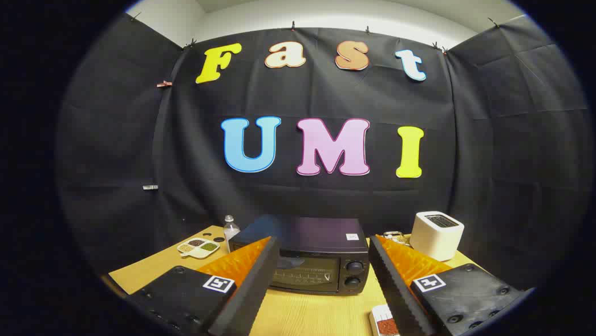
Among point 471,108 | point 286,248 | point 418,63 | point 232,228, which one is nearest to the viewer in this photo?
point 286,248

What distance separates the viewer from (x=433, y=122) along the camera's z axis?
81.7 cm

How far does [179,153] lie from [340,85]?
0.988 metres

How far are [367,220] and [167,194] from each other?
1.128 metres

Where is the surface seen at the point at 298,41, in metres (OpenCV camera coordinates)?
(-0.033, -0.854, 0.866)

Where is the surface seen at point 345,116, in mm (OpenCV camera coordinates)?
(229, -290, 869)

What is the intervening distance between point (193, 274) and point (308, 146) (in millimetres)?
844

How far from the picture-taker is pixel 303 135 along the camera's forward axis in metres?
0.888

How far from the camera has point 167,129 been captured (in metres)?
0.908

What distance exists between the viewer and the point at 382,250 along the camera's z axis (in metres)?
0.109

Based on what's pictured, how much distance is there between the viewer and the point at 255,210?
3.000 ft

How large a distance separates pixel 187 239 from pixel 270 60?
1.119m

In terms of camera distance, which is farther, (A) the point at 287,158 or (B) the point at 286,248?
(A) the point at 287,158

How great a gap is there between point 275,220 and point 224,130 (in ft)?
2.062

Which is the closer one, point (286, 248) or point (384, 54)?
point (286, 248)

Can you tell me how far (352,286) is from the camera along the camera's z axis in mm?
332

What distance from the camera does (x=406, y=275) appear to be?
0.073m

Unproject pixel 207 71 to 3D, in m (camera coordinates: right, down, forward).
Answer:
(-0.587, -0.661, 0.908)

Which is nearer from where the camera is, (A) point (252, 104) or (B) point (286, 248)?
(B) point (286, 248)

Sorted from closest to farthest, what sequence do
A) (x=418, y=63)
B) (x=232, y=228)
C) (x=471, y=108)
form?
(x=232, y=228) < (x=471, y=108) < (x=418, y=63)

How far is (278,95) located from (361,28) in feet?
2.574

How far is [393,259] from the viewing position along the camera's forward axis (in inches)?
3.73

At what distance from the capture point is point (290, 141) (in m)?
0.894
